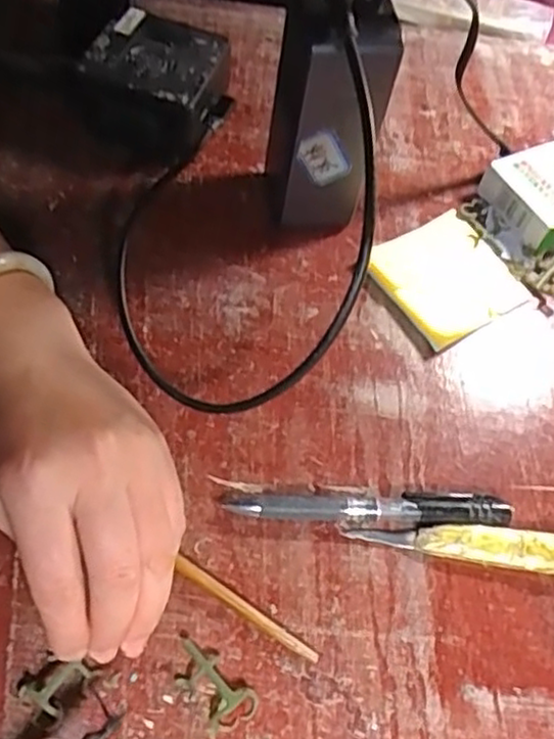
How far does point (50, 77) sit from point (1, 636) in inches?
14.09

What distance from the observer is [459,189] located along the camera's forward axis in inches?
18.73

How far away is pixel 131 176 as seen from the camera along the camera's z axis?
1.468 ft

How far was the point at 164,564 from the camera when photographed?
28.0cm

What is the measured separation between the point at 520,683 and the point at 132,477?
196 millimetres

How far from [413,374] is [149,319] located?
0.151 m

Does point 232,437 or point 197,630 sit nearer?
point 197,630

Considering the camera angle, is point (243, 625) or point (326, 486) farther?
point (326, 486)

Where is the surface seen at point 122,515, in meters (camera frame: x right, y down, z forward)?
(-0.059, 0.056, 0.266)

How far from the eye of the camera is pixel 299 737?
0.294 metres

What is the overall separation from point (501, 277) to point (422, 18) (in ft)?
0.928

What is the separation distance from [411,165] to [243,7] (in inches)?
7.71

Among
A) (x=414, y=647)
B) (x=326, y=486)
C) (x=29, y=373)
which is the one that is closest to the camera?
(x=29, y=373)

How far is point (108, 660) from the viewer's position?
0.970ft

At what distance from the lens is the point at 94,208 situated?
1.397 feet

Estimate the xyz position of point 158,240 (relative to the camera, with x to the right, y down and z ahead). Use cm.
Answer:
(-7.1, -7.8, 42.5)

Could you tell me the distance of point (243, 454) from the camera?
14.12 inches

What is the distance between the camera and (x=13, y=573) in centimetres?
31.4

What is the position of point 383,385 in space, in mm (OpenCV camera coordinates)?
(59, 9, 390)

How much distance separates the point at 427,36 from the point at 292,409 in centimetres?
36.1

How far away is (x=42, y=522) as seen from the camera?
0.253m

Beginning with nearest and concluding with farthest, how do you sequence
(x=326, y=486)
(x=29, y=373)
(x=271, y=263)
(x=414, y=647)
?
(x=29, y=373), (x=414, y=647), (x=326, y=486), (x=271, y=263)
